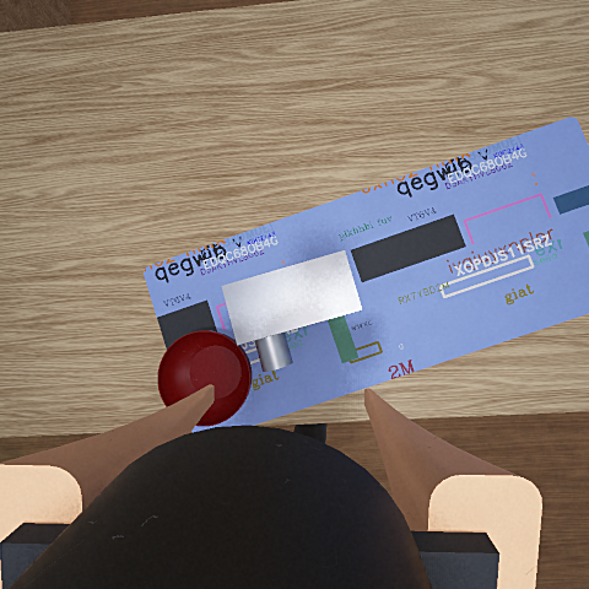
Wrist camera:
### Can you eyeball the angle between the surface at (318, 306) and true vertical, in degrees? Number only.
90

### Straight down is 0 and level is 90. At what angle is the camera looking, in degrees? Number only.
8

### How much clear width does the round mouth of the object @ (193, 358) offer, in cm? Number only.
12.3

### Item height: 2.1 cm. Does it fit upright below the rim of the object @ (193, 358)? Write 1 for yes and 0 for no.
1

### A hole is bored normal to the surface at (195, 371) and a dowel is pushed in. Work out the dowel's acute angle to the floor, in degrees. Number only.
88

